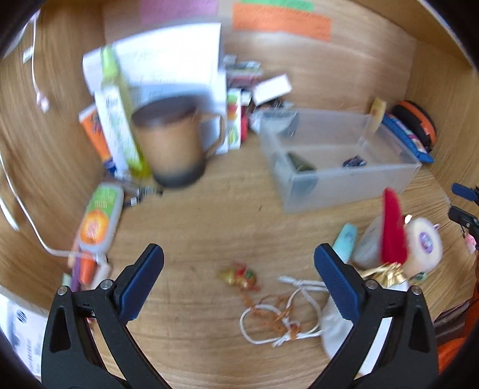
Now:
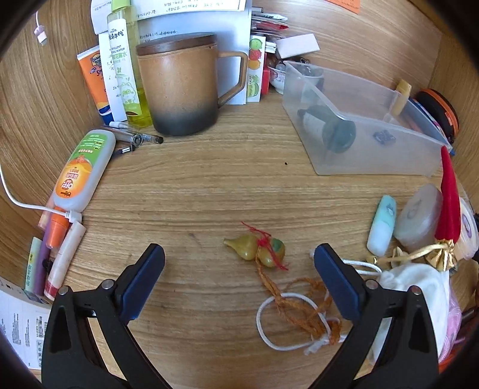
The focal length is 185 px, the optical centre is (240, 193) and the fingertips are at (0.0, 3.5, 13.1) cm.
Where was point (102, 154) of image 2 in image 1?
[115, 207]
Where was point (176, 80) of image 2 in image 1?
[168, 149]
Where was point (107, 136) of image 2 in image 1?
[117, 191]
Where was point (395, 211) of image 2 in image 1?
[354, 236]
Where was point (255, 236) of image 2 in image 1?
[235, 268]
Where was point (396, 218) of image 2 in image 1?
[355, 243]
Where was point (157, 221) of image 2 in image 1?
[167, 260]
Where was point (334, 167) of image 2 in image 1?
[299, 207]
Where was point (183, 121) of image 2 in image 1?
[178, 178]
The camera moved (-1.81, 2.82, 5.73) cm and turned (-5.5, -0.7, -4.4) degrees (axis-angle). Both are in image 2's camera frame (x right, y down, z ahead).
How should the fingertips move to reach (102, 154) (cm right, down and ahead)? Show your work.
In image 1: (115, 207)
Lens distortion: too large to triangulate
Estimated depth: about 16.1 cm
Right of the camera: about -15.4 cm
Down from the camera: about -4.4 cm
From the fingertips = (right, down, depth) - fingertips = (-15.4, -4.4, 16.1) - (0.0, 3.5, 13.1) = (-15.4, -7.9, 3.0) cm
If I closed now, would that point be between the fingertips? no
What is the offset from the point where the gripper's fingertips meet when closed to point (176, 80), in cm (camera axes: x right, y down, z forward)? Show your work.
In image 1: (168, 149)
Lens distortion: too large to triangulate
Estimated depth: about 14.6 cm
Right of the camera: about -6.2 cm
Down from the camera: about -10.9 cm
From the fingertips = (right, down, depth) - fingertips = (-6.2, -10.9, 14.6) - (0.0, 3.5, 13.1) = (-6.2, -14.4, 1.5) cm
If I closed now, would that point be between the fingertips? no
